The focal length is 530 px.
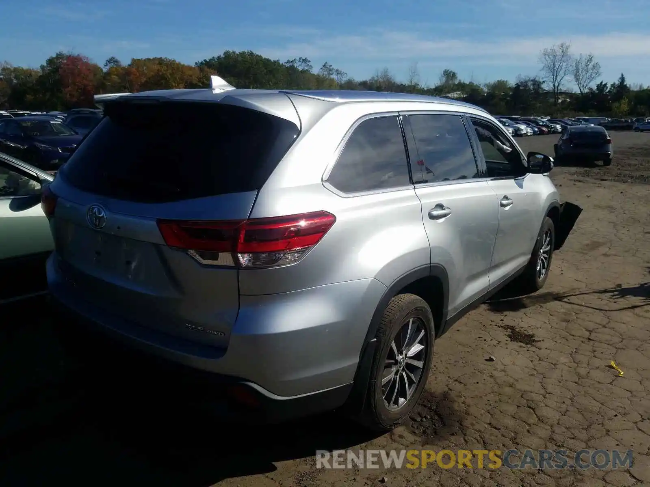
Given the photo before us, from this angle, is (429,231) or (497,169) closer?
(429,231)

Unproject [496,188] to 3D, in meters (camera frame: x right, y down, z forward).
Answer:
(1.34, -0.43, 4.15)

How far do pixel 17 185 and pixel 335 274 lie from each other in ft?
11.8

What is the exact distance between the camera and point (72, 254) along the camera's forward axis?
289 cm

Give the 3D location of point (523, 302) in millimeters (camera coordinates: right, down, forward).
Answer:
(2033, 600, 5441)

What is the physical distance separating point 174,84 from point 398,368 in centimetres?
4603

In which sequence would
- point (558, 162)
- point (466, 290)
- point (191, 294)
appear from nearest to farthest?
point (191, 294)
point (466, 290)
point (558, 162)

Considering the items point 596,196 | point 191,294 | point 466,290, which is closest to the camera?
point 191,294

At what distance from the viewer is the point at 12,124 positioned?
14875mm

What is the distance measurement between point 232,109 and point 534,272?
12.8 feet

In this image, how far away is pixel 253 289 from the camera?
2316 mm

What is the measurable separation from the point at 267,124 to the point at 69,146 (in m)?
13.2

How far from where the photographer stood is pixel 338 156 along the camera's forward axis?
2711 mm

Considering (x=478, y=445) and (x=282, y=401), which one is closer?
(x=282, y=401)

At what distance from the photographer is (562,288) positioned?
230 inches

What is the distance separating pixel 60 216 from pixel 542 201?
4125mm

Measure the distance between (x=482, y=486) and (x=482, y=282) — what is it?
5.40 ft

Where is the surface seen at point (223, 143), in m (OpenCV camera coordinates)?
(-0.48, -0.47, 2.49)

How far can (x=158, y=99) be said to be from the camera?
2.74m

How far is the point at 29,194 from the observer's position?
4699 mm

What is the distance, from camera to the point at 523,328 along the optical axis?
4789 mm

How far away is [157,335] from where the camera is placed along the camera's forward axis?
8.25 feet

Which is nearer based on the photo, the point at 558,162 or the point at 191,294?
the point at 191,294
